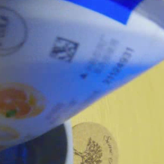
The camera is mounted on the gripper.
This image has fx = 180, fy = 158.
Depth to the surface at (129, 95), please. about 30.7 centimetres
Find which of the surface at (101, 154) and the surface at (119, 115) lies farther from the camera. the surface at (119, 115)
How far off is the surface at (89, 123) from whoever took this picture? about 22.4 centimetres
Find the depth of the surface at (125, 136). about 25.9 centimetres
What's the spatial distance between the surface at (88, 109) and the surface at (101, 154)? about 6.7 centimetres
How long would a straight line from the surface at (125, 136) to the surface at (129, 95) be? about 8.0 centimetres
